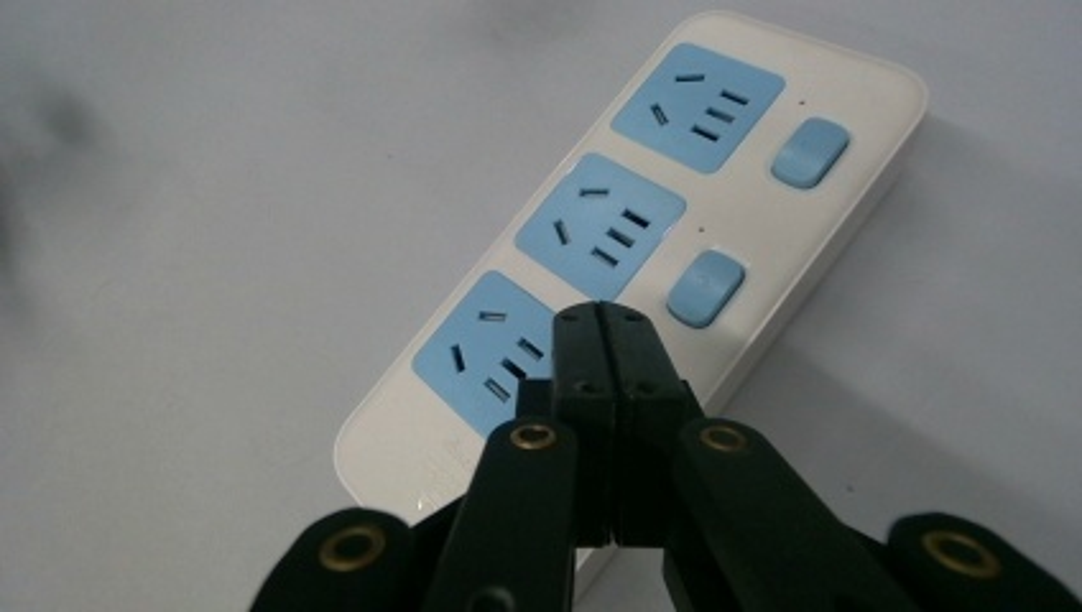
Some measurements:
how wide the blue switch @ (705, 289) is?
0.012 m
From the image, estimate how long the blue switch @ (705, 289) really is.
0.018 m
